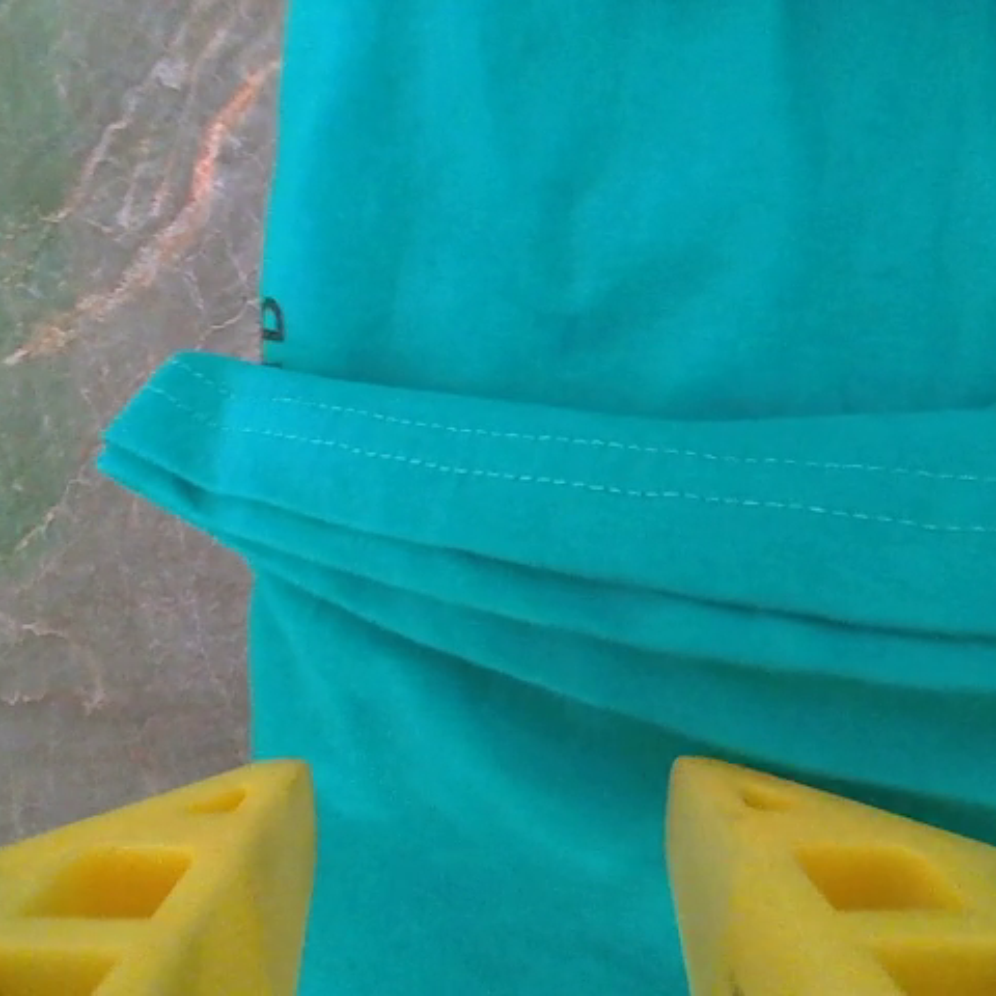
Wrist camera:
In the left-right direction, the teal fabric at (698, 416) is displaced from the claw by 3cm to the right.
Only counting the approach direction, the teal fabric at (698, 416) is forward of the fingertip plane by 4cm.
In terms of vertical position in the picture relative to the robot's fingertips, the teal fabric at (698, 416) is further up.
